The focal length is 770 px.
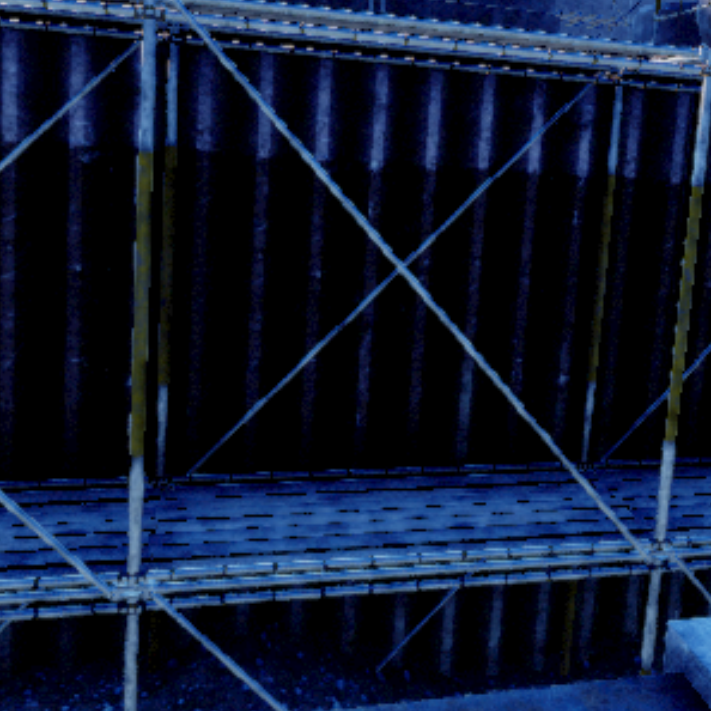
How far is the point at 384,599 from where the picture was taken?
8.10 m

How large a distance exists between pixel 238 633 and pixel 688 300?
5141 millimetres

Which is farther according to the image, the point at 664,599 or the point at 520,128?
the point at 664,599

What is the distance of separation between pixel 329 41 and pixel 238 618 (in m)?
5.35

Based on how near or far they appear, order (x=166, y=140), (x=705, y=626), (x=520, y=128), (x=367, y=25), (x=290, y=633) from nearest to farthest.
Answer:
(x=705, y=626) < (x=367, y=25) < (x=166, y=140) < (x=520, y=128) < (x=290, y=633)

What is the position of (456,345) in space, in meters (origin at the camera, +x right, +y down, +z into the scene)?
(1.01, -0.14, 7.40)

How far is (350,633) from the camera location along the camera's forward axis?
805cm

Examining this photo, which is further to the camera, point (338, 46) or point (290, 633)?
point (290, 633)

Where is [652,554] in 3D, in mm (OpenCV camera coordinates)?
(2436, 1556, 6304)

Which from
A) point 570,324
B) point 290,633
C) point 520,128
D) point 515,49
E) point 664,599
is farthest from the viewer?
point 664,599

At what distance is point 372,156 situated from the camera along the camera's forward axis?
6.72 meters

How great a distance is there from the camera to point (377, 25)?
5383 millimetres

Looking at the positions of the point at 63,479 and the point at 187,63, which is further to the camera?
the point at 63,479

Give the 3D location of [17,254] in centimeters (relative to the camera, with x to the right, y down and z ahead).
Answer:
(-274, -90, 666)

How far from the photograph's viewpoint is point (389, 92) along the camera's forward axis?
6.59m

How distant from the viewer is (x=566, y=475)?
24.8 feet

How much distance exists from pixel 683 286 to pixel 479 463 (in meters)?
2.97

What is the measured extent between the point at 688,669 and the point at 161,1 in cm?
469

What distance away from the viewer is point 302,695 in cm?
760

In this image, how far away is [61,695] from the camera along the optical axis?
7.50 meters

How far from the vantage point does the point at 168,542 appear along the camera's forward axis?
249 inches

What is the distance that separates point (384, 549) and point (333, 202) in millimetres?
2956

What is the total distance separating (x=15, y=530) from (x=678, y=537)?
204 inches
